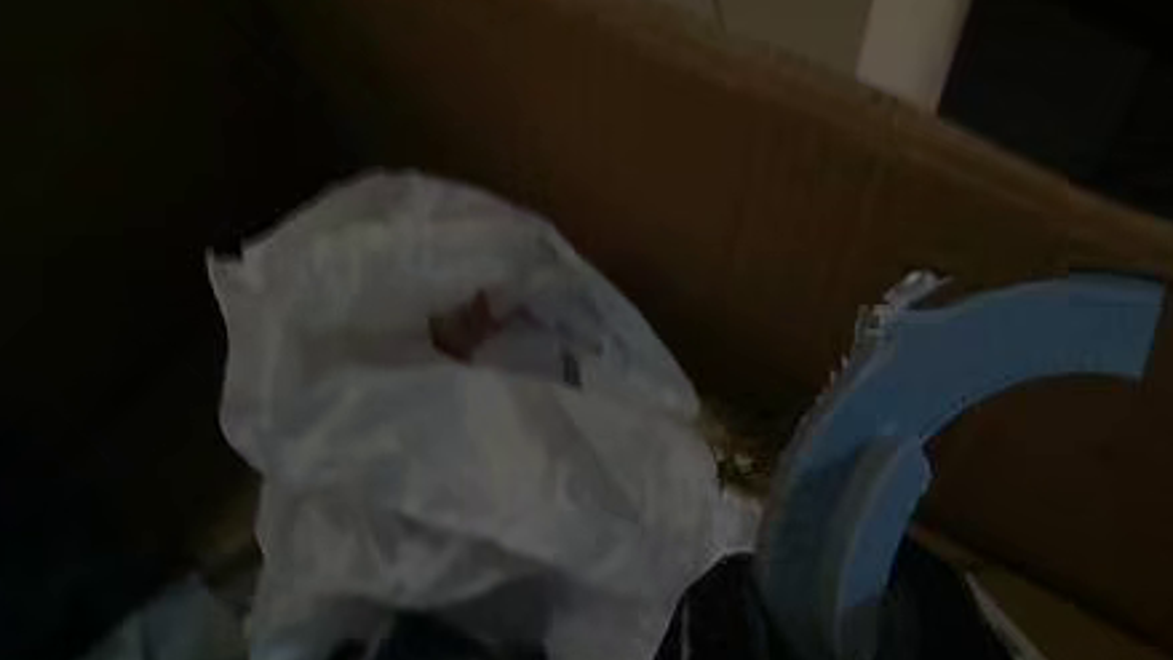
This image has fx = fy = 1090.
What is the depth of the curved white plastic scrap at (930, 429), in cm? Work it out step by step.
True size ≈ 3.5 cm
Edge pixels: (767, 600), (1077, 275)
Apparent size = √((1077 − 767)² + (600 − 275)²) = 449 px
Distance from the camera = focal length × true size ÷ apparent size = 1090 × 3.5 ÷ 449 = 8.5 cm
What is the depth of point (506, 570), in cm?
29.8
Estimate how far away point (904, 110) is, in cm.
30.6
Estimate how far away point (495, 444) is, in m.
0.29
